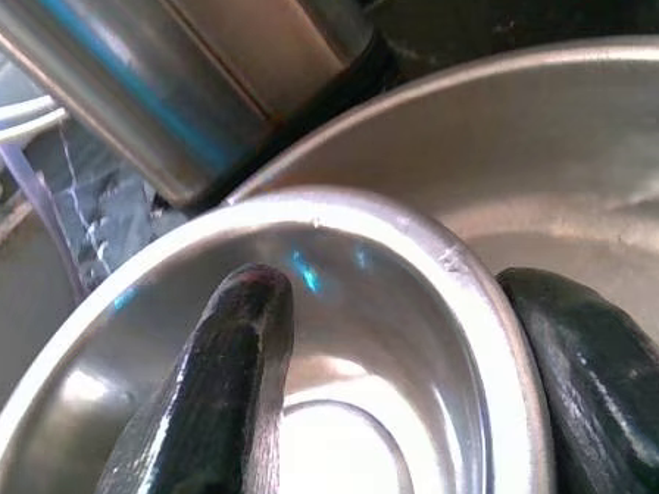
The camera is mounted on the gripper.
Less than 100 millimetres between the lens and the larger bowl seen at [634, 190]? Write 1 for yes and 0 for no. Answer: 0
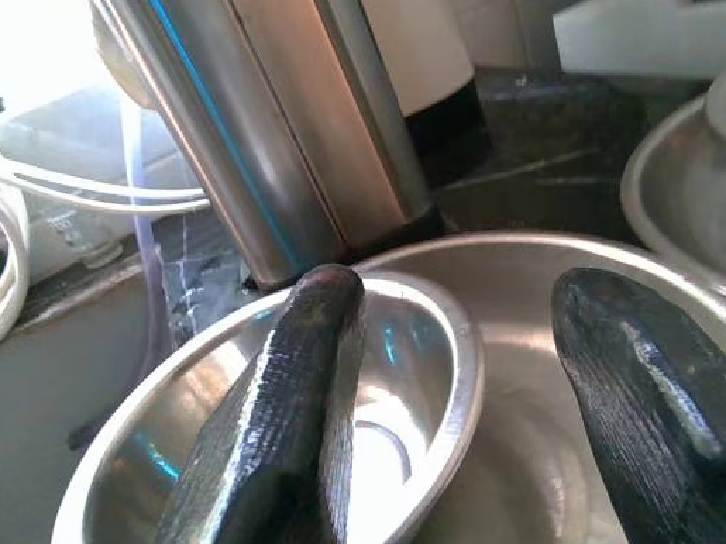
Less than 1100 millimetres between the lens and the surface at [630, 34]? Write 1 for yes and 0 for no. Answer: 1
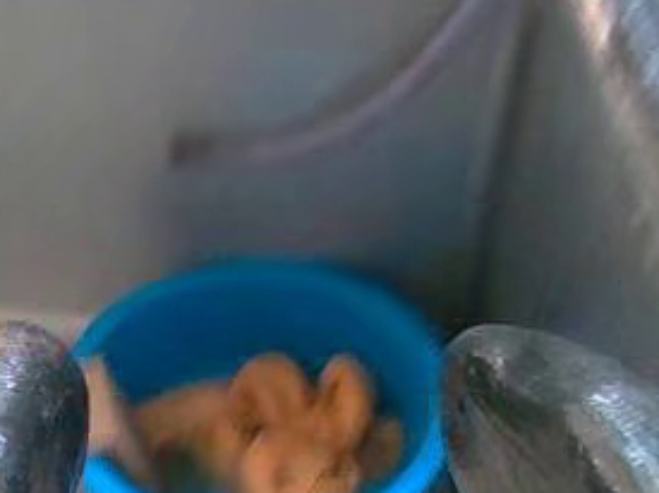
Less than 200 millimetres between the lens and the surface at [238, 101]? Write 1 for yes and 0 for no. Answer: 0
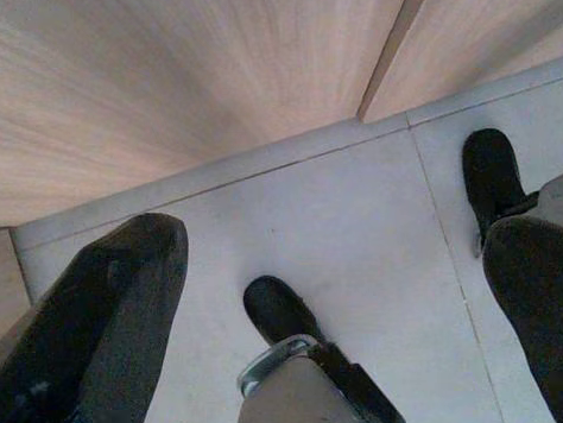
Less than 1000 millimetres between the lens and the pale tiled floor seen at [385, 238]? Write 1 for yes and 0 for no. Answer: 1
